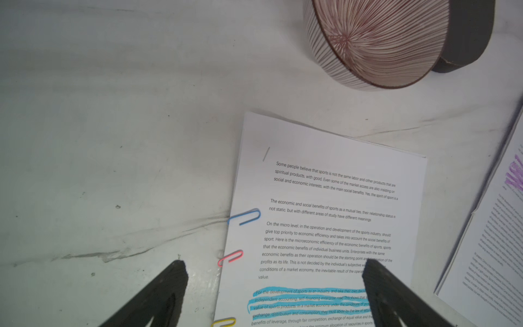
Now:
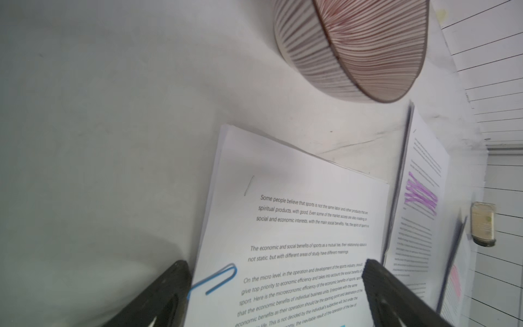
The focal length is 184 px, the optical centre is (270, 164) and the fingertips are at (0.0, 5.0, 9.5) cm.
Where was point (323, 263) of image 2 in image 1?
[341, 225]
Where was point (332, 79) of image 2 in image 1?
[345, 77]
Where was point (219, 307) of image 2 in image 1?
[249, 237]
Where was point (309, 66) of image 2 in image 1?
[330, 70]
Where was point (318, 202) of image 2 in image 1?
[332, 171]
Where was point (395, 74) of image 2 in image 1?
[417, 64]
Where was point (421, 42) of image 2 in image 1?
[444, 32]
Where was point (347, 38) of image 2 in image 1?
[377, 40]
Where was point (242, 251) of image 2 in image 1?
[263, 201]
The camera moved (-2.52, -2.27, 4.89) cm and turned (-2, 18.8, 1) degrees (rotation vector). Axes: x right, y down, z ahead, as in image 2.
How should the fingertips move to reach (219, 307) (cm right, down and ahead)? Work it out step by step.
In image 1: (249, 237)
Lens distortion: small
Corrected for the turn = (249, 237) rotated by (2, -18.8, -1) degrees = (185, 237)
Disparity in y = 237 - 307 = -70 px
Pixels from centre = 237 - 164 = 73 px
Depth = (focal length * move down - pixels from centre * move ahead) / disparity = (184 * (-2.27) - 73 * 4.89) / (-70) = (-417.68 - 356.97) / (-70) = -774.65 / (-70) = 11.1 cm
Right of the camera ≈ -3.1 cm
Down from the camera ≈ 8.1 cm
Offset = (right, down, depth) - fingertips = (-3.1, 8.1, 11.1) - (0.0, 5.0, 9.5) = (-3.1, 3.1, 1.6) cm
Between the fingers? no
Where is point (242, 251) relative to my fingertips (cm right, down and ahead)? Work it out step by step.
In image 1: (263, 201)
Lens distortion: small
Corrected for the turn = (263, 201) rotated by (2, -18.8, -1) degrees = (200, 197)
Disparity in y = 197 - 251 = -54 px
Pixels from centre = 197 - 164 = 33 px
Depth = (focal length * move down - pixels from centre * move ahead) / disparity = (184 * (-2.27) - 33 * 4.89) / (-54) = (-417.68 - 161.37) / (-54) = -579.05 / (-54) = 10.7 cm
Right of the camera ≈ -1.7 cm
Down from the camera ≈ 4.8 cm
Offset = (right, down, depth) - fingertips = (-1.7, 4.8, 10.7) - (0.0, 5.0, 9.5) = (-1.7, -0.2, 1.2) cm
Between the fingers? maybe
